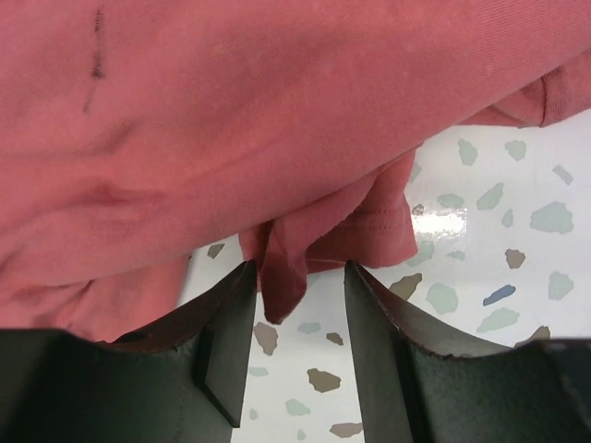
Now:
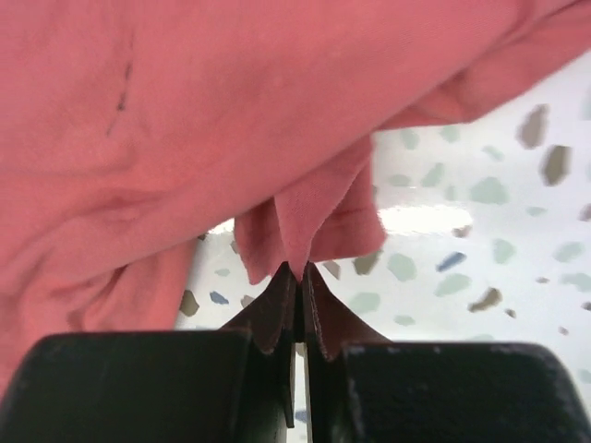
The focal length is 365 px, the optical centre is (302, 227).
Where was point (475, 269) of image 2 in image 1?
[524, 304]
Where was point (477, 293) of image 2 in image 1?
[525, 330]
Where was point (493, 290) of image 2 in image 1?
[545, 329]
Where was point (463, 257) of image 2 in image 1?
[512, 290]
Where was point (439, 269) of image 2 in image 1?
[483, 302]
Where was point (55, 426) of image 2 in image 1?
on the gripper
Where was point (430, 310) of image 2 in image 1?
hidden
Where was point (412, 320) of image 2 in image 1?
hidden
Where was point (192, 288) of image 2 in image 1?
hidden
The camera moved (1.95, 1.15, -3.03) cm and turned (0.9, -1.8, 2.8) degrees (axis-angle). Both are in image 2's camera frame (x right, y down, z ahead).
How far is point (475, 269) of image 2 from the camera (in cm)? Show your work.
In image 1: (524, 304)
Lens distortion: small
Corrected for the turn = (524, 304) rotated by (-0.9, 1.8, -2.8) degrees = (545, 300)
Shift in x = 545 - 475 = 70 px
Pixels from centre = 545 - 302 = 243 px
Depth = (focal length · move right - pixels from centre · move ahead) / shift = (365 · 1.95 - 243 · (-3.03)) / 70 = (711.75 - (-736.29)) / 70 = 1448.04 / 70 = 20.7 cm
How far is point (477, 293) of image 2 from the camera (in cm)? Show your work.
In image 1: (525, 330)
Lens distortion: small
Corrected for the turn = (525, 330) rotated by (-0.9, 1.8, -2.8) degrees = (547, 327)
Shift in x = 547 - 477 = 70 px
Pixels from centre = 547 - 302 = 245 px
Depth = (focal length · move right - pixels from centre · move ahead) / shift = (365 · 1.95 - 245 · (-3.03)) / 70 = (711.75 - (-742.35)) / 70 = 1454.1 / 70 = 20.8 cm
